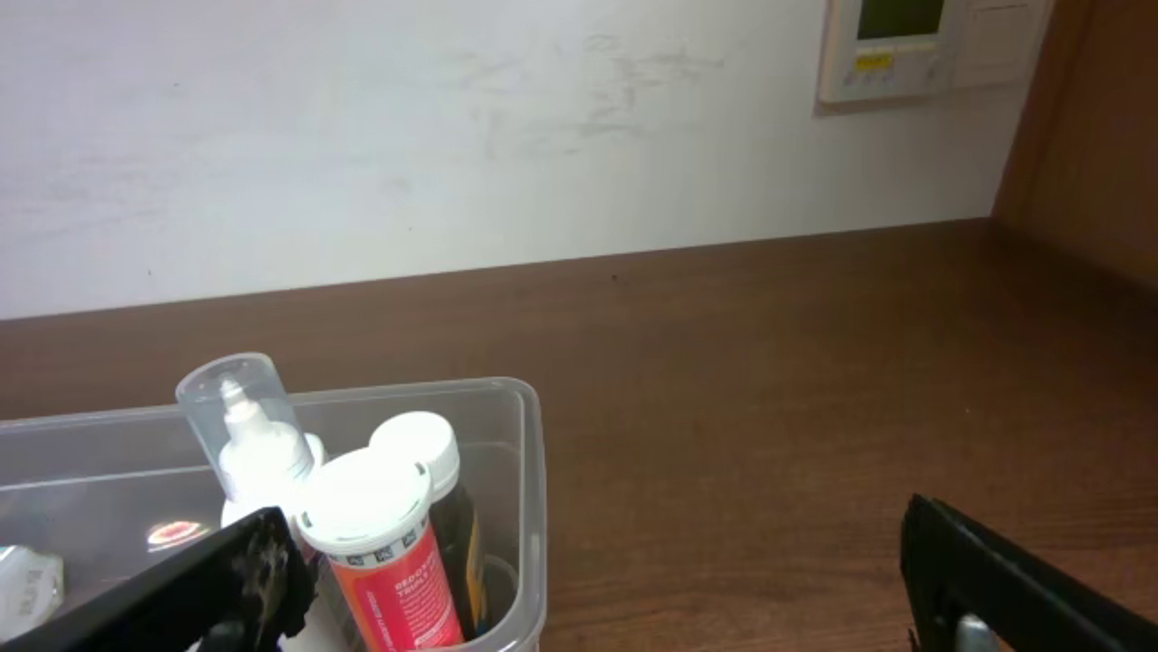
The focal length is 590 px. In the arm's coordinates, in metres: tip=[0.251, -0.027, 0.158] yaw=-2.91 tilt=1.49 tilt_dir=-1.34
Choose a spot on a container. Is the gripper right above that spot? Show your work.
Container: at (85, 498)
Where the gripper would land: below the picture
Error right in the picture ≈ -0.237 m
Error up in the picture ≈ 0.132 m
Picture right, in the arm's axes = (cos(yaw), sin(yaw)) = (cos(-2.91), sin(-2.91)) = (-0.973, -0.230)
Picture up, in the arm's axes = (-sin(yaw), cos(yaw)) = (0.230, -0.973)
Move = error right * picture right + error up * picture up = -0.237 * (-0.973, -0.230) + 0.132 * (0.230, -0.973) = (0.261, -0.074) m
Target = tip + move = (0.251, -0.027) + (0.261, -0.074) = (0.512, -0.101) m
Length of the move = sqrt(0.261^2 + (-0.074)^2) = 0.271 m
Lined up (within 0.02 m)? 0.271 >= 0.02, so no
